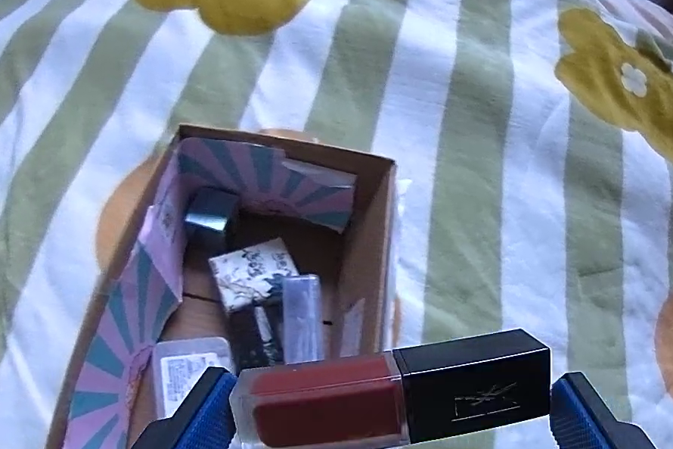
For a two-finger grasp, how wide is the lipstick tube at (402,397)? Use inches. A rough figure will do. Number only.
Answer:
1
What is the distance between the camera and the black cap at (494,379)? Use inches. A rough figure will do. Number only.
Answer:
4
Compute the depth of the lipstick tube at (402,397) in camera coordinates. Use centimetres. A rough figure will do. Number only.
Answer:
11
